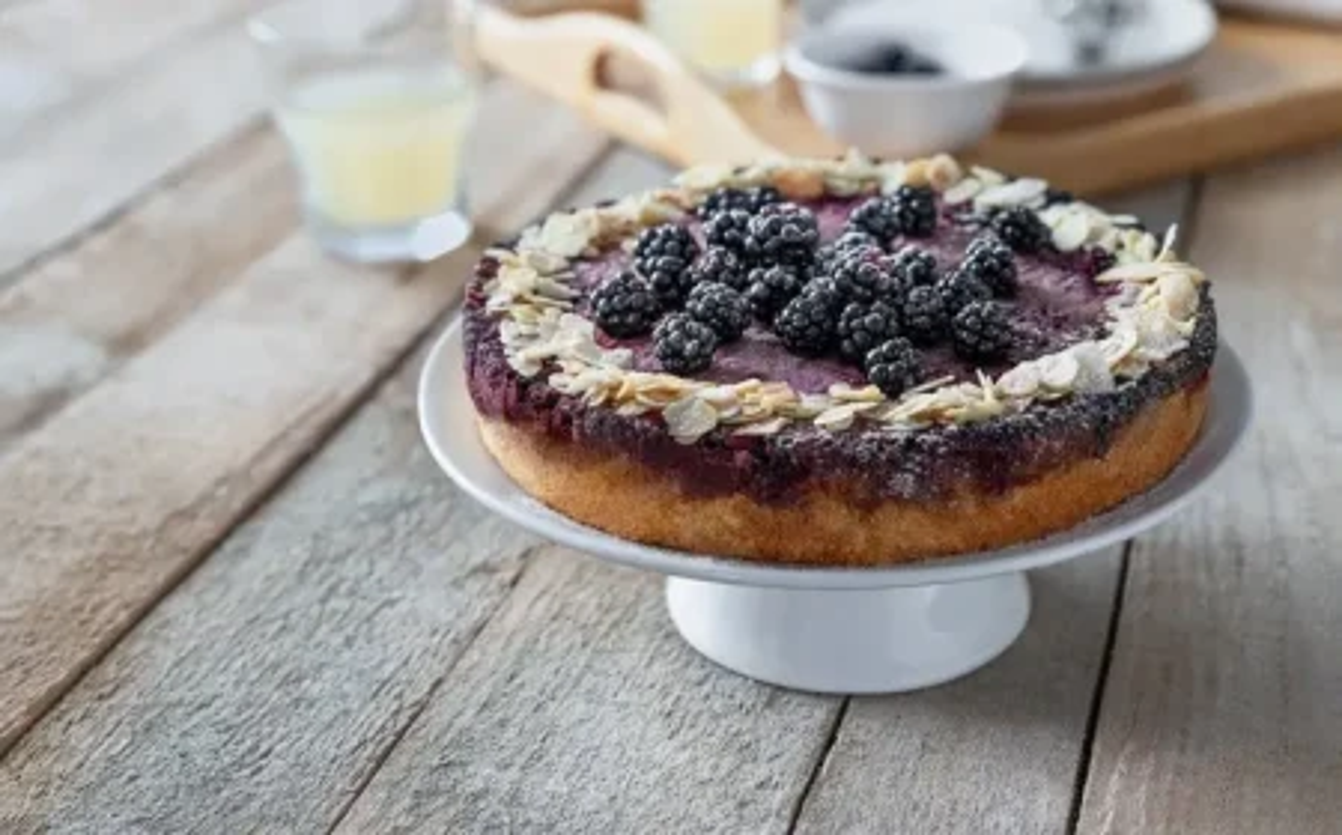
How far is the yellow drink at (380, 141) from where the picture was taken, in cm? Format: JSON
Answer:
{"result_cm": 136.9}
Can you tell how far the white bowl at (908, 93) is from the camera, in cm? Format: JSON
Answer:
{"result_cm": 131.8}
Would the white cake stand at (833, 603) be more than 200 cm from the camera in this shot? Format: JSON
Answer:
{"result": false}
